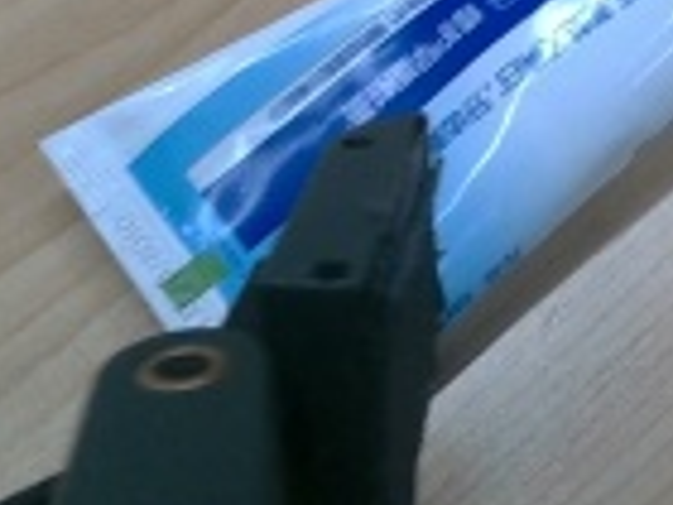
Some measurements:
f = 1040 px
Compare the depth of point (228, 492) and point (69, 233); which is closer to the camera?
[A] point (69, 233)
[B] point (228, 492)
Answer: B
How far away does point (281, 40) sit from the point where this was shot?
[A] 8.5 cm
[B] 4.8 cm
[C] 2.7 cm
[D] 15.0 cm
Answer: D
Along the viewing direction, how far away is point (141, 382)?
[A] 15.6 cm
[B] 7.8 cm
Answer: B
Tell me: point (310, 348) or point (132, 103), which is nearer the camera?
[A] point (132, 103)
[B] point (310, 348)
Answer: B
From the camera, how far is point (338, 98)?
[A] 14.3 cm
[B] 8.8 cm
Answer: A
